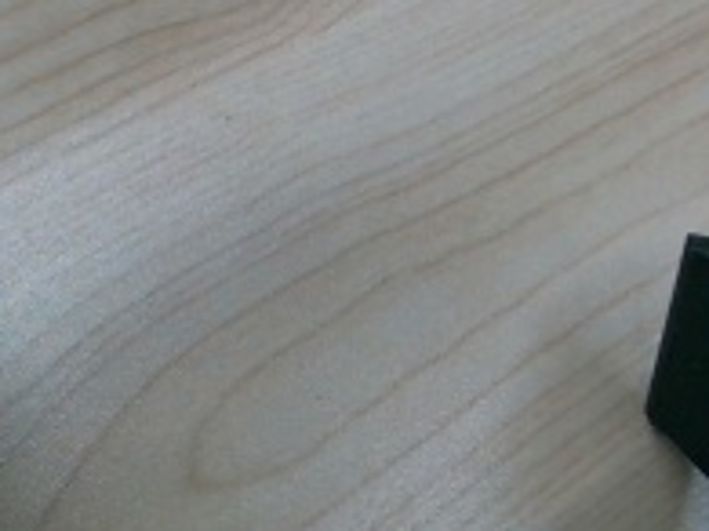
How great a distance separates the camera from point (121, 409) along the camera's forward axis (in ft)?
0.208

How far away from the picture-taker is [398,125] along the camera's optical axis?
0.079 m

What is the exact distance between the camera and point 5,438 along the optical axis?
61 mm

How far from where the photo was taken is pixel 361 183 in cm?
7.6

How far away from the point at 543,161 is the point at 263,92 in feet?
0.091

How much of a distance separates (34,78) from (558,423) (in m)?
0.058

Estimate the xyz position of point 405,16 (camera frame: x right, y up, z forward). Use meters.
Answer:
(0.005, 0.026, 0.084)

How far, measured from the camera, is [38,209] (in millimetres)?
68

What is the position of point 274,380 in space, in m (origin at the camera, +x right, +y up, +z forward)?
(-0.007, -0.010, 0.067)

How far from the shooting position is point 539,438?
0.070 meters

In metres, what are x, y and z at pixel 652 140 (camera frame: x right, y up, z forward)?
(0.028, 0.012, 0.084)

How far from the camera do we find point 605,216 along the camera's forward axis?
7.9 cm

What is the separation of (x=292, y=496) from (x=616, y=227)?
0.039 metres

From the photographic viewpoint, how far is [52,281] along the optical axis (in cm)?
6.6

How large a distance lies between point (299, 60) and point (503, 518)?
1.82 inches

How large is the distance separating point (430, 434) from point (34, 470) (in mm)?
33

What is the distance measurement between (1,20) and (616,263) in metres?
0.064

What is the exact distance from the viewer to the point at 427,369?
0.070m
